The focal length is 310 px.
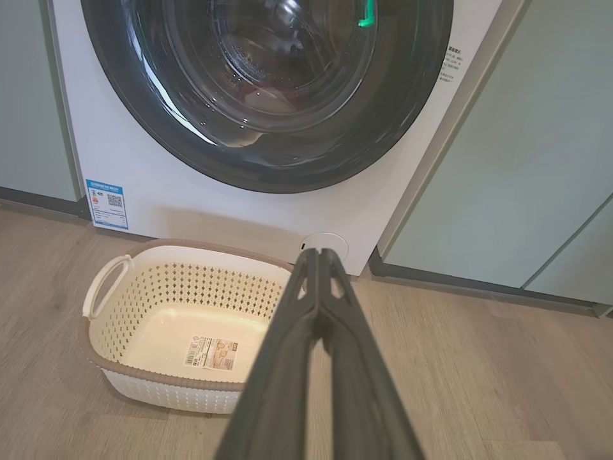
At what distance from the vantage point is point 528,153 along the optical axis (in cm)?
54.7

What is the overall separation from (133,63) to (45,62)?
0.496 feet

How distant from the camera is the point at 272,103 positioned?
516 millimetres

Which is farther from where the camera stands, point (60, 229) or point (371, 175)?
point (60, 229)

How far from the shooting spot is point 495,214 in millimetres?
642

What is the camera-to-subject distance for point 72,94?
1.668ft

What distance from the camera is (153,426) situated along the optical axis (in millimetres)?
465

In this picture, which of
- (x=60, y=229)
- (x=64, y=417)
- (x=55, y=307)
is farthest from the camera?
(x=60, y=229)

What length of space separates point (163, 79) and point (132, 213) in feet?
0.989

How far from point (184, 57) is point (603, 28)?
635 millimetres

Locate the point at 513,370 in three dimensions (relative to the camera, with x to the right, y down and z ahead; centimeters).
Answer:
(47.8, 32.8, 69.4)

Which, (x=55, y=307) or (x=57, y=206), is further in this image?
(x=57, y=206)

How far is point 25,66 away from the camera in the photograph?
484 millimetres

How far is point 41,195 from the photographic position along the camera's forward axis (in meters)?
0.663

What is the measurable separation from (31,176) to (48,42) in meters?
0.274

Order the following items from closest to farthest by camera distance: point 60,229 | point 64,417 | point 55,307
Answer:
point 64,417 < point 55,307 < point 60,229

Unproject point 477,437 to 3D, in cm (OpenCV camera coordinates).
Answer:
(31.5, 38.5, 55.8)

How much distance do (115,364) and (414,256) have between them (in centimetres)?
59.8

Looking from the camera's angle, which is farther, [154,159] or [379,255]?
[379,255]

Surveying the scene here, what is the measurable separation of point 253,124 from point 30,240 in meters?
0.545

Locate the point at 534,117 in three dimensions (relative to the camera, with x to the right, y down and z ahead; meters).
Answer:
(0.393, -0.194, 0.504)

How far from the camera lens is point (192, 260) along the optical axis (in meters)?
0.569

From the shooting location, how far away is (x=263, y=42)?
46.7cm
